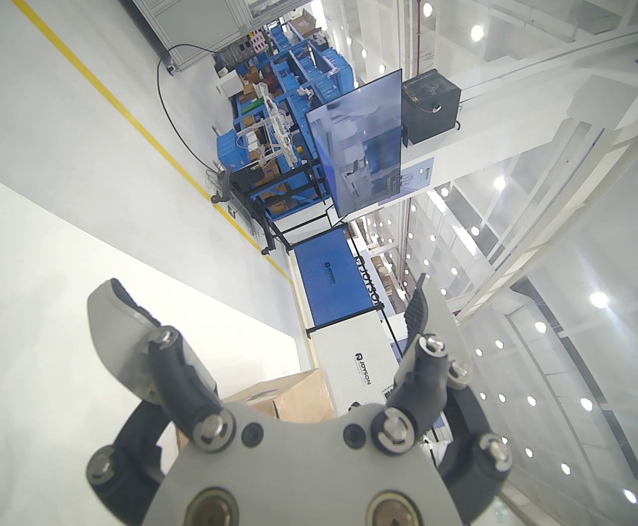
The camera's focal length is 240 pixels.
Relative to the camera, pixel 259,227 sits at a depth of 313.9 cm.
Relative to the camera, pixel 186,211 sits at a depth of 171.3 cm.
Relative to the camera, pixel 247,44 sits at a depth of 426.6 cm.
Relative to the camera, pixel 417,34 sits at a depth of 397.0 cm.
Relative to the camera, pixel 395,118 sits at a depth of 202.3 cm.
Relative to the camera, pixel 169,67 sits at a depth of 222.4 cm.
